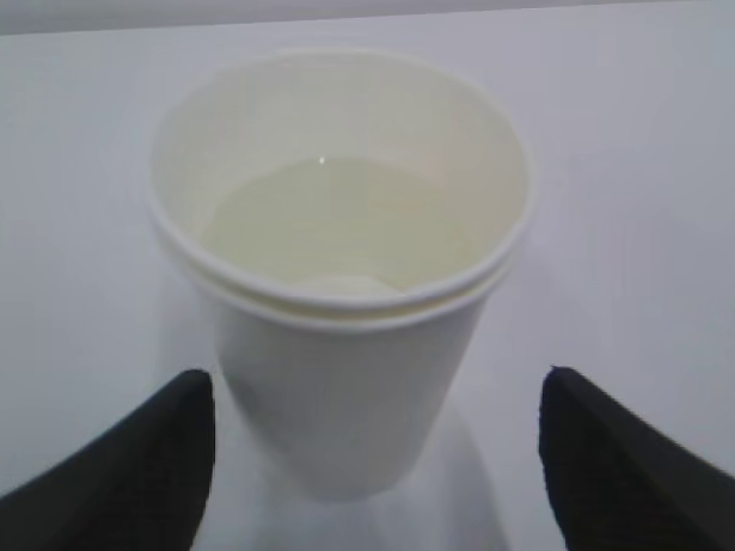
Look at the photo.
Q: Tell me how far into the scene the spot at pixel (387, 519) sits, measured from the camera. Use inches.
A: 5.4 inches
Q: Checking: how far is the spot at pixel (672, 215) from the spot at pixel (387, 519) (inches)?
A: 6.3 inches
Q: What's nearer the camera in this picture, the spot at pixel (11, 343) or the spot at pixel (533, 525)?
A: The spot at pixel (533, 525)
